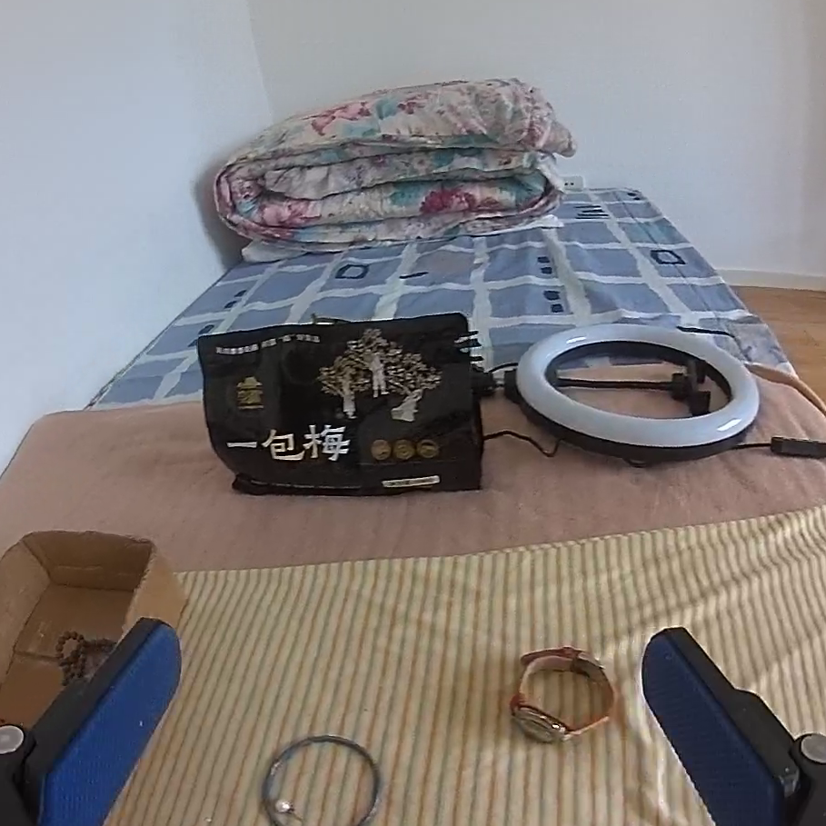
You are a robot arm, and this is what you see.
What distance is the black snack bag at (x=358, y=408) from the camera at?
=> 45.4 centimetres
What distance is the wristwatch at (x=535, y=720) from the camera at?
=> 28.0 centimetres
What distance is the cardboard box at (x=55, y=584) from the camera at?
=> 43.5 centimetres
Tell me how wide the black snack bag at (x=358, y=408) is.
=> 14.7 centimetres
